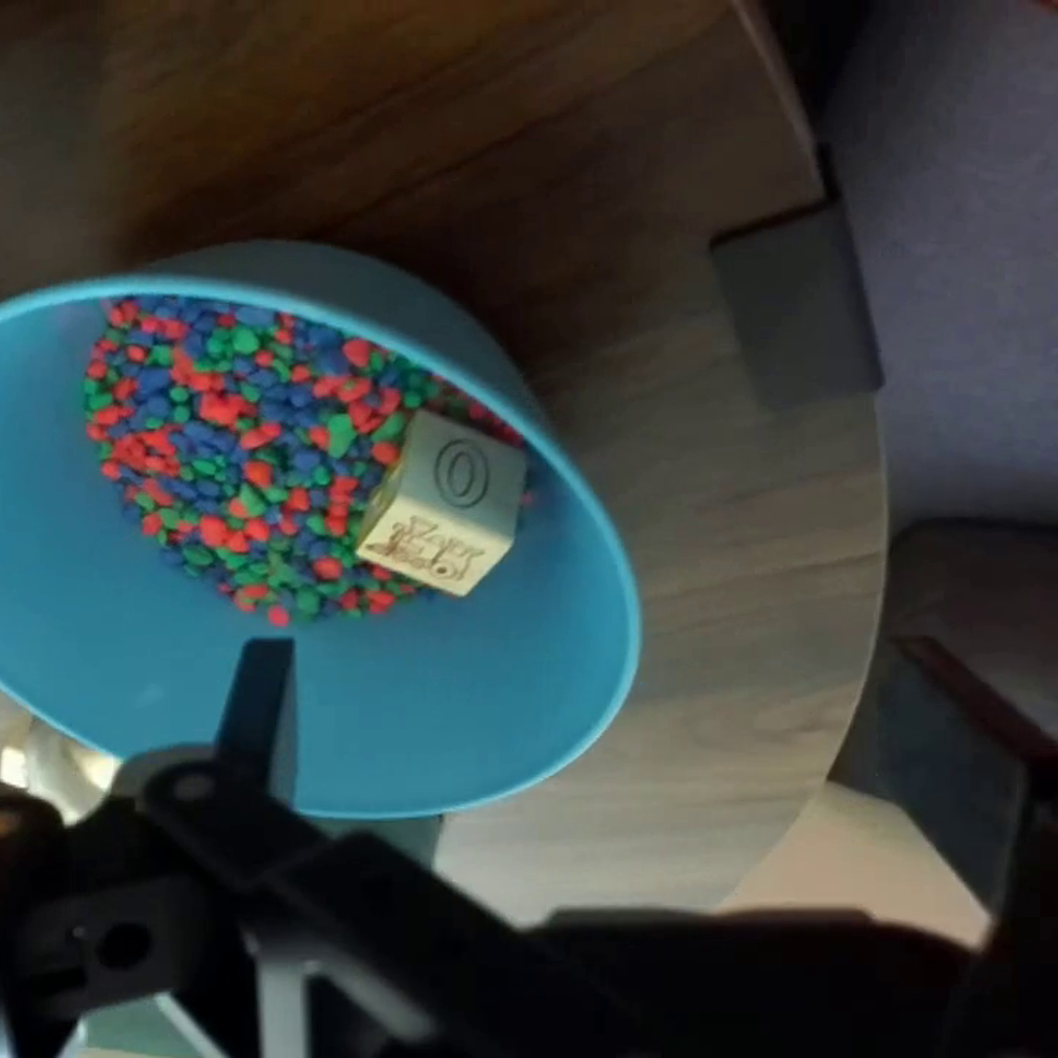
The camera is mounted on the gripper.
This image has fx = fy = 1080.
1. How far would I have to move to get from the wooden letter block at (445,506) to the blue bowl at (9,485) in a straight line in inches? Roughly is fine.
The vector from the wooden letter block to the blue bowl has a length of 4 inches.
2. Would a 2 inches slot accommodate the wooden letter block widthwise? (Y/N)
Y
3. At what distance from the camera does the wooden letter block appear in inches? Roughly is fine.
The wooden letter block is at a depth of 10 inches.
